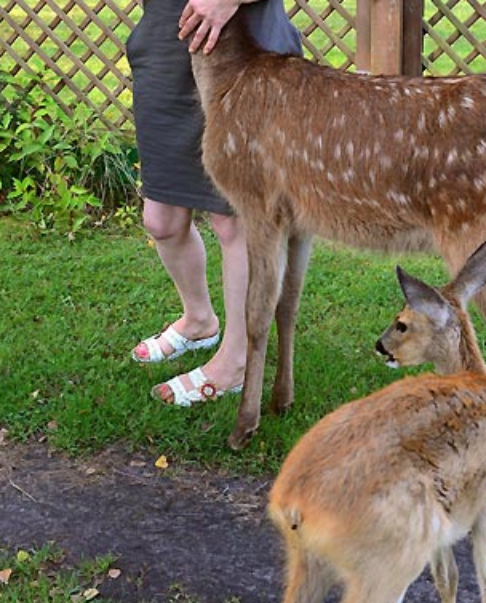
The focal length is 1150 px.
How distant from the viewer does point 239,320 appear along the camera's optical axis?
14.5 ft

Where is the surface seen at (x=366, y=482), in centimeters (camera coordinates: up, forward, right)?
(-37, 237, 26)

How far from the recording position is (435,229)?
3521mm

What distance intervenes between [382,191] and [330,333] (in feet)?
4.73

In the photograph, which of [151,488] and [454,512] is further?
[151,488]

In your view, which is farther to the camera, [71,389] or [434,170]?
[71,389]

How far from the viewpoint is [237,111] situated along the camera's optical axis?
12.8ft

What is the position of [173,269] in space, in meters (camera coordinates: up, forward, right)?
(0.13, 4.61, -0.28)

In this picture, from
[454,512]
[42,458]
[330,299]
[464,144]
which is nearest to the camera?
[454,512]

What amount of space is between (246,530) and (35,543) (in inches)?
25.2

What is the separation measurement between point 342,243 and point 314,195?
188 millimetres

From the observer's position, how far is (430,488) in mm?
2403

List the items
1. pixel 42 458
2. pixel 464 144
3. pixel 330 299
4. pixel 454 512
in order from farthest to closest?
pixel 330 299, pixel 42 458, pixel 464 144, pixel 454 512

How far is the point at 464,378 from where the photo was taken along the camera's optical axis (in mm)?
2774

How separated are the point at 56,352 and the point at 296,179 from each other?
1.55 meters

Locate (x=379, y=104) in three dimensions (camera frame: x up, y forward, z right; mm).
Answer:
(631, 3646, 438)

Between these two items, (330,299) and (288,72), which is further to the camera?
(330,299)

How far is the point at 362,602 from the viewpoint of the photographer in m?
2.31

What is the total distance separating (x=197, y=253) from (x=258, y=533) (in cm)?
140

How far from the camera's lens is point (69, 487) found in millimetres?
3893

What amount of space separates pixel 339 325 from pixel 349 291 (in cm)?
40

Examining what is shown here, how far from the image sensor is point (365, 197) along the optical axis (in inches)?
143

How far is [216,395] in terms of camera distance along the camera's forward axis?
440 centimetres
